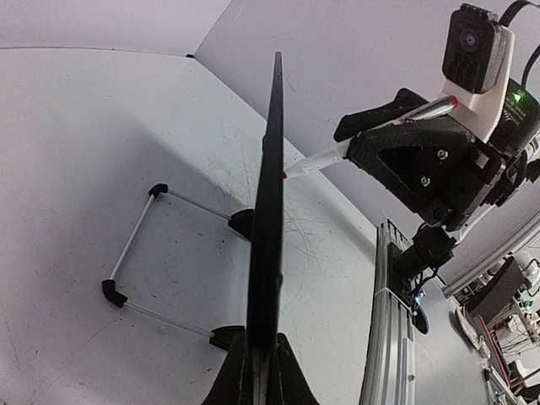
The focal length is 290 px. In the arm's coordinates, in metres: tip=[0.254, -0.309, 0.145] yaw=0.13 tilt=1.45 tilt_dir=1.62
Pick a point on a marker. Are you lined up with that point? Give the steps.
Marker: at (440, 107)
Where the gripper would land if lowered straight down: (146, 404)
Error right in the image ~ 0.061 m
Error up in the image ~ 0.115 m
Image right, in the arm's axes = (cos(yaw), sin(yaw)) = (cos(0.13), sin(0.13)) = (0.992, 0.130)
Image up, in the arm's axes = (-sin(yaw), cos(yaw)) = (-0.130, 0.992)
Move = error right * image right + error up * image up = 0.061 * (0.992, 0.130) + 0.115 * (-0.130, 0.992) = (0.046, 0.122) m
Target = tip + move = (0.254, -0.309) + (0.046, 0.122) = (0.300, -0.187) m
Distance to move = sqrt(0.046**2 + 0.122**2) = 0.130 m
Lined up (within 0.02 m)? 0.130 >= 0.02, so no
